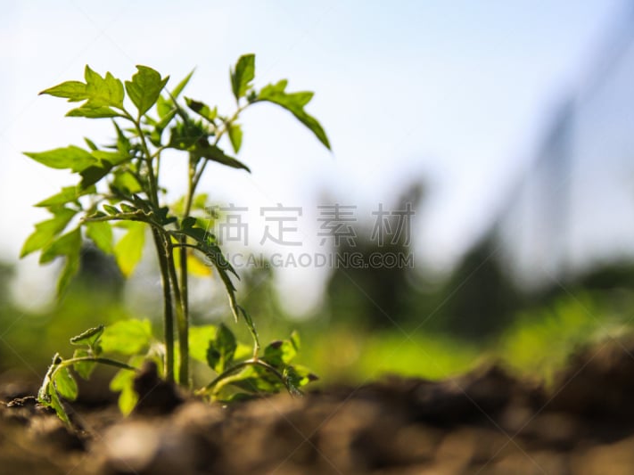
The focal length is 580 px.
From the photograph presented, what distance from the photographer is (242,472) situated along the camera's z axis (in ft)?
1.90

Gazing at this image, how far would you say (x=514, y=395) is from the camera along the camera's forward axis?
2.94 feet

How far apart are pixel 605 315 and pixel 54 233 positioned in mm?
3509

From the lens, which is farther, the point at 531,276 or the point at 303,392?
the point at 531,276

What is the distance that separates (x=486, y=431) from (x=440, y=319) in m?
8.42

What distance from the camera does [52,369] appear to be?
3.42ft

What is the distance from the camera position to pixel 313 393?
1.20m

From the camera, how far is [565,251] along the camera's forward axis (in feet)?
18.7

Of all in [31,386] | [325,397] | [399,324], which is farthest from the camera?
[399,324]

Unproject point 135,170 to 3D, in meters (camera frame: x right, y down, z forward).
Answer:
(-0.39, -0.14, 1.24)

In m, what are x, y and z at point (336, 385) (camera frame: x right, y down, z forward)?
(0.06, 0.47, 1.82)

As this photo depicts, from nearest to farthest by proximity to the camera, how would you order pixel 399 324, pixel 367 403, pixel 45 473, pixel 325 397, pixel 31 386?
pixel 45 473
pixel 367 403
pixel 325 397
pixel 31 386
pixel 399 324

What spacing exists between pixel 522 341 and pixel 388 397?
330cm

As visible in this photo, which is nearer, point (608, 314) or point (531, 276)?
point (608, 314)

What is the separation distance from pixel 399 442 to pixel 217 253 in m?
0.49

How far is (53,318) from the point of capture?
394 centimetres

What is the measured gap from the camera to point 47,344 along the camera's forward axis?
3.81 m

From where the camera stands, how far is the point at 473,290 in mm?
8739

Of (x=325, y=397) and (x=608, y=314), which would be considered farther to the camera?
(x=608, y=314)

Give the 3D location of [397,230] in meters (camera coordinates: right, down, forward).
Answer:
(0.87, -0.08, 6.25)

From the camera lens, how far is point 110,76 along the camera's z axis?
1.02m

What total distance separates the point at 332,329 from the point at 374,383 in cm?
516
